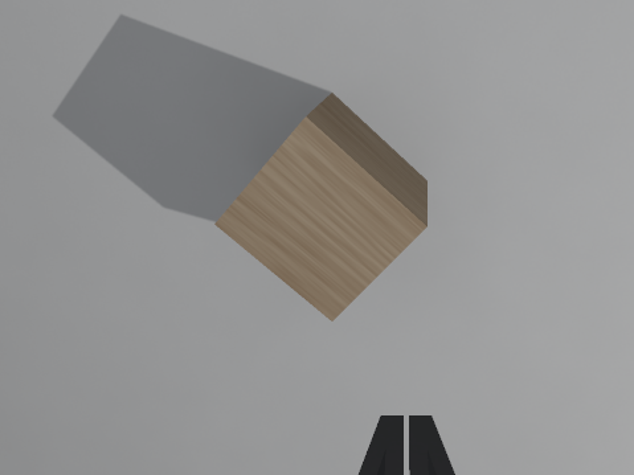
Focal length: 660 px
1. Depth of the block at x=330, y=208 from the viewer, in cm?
16.3 cm
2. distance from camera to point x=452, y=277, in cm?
21.3 cm
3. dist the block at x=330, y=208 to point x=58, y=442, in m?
0.167 m
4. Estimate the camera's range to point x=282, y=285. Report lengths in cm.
22.4 cm
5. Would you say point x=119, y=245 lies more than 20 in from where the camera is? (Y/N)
N
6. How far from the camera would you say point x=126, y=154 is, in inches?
8.5 in
